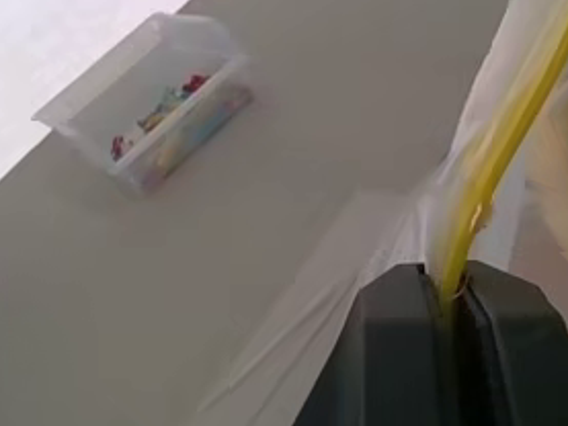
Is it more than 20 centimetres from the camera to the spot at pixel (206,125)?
yes
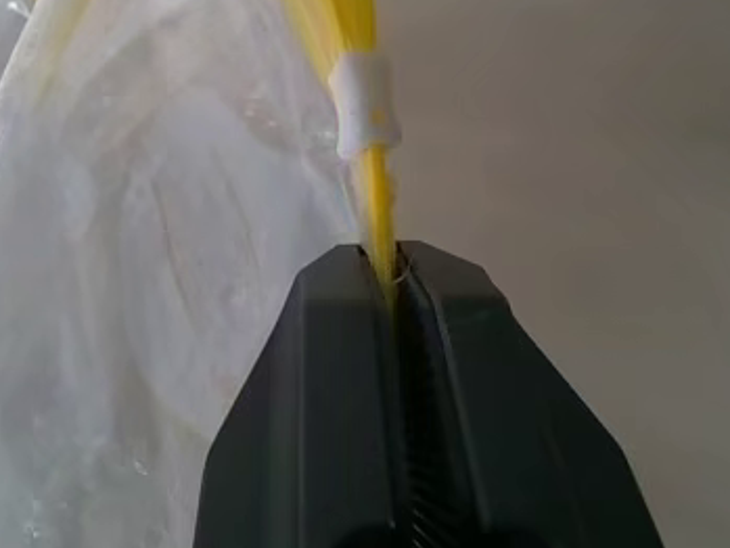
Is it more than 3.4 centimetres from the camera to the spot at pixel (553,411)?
yes
